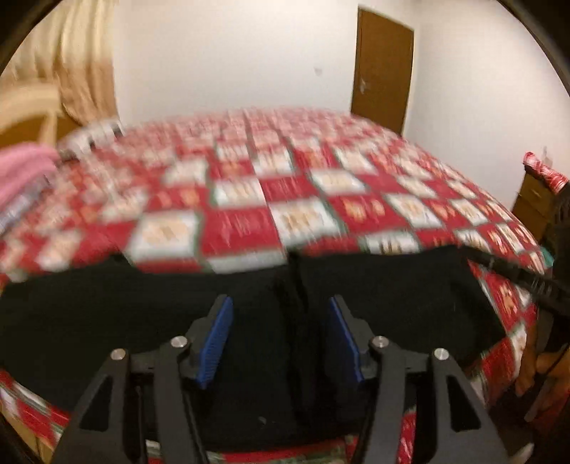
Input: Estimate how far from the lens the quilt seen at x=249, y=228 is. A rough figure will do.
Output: 26 cm
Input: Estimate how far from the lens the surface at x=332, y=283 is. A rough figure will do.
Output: 17 cm
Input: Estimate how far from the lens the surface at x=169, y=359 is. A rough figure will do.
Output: 6 cm
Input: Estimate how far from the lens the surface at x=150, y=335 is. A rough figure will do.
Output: 13 cm
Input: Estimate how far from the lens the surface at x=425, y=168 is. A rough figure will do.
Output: 51 cm
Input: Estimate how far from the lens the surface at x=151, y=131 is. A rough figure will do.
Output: 86 cm
